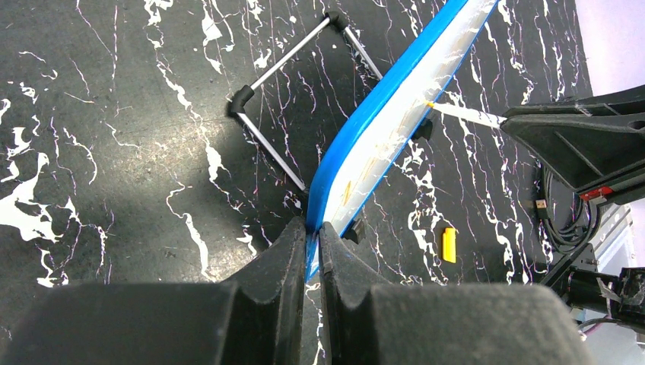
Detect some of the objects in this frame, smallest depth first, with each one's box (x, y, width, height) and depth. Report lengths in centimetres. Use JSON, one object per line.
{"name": "metal rod frame", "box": [237, 16, 146, 176], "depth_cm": 33.2}
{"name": "yellow block", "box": [443, 227, 13, 36], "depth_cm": 39.9}

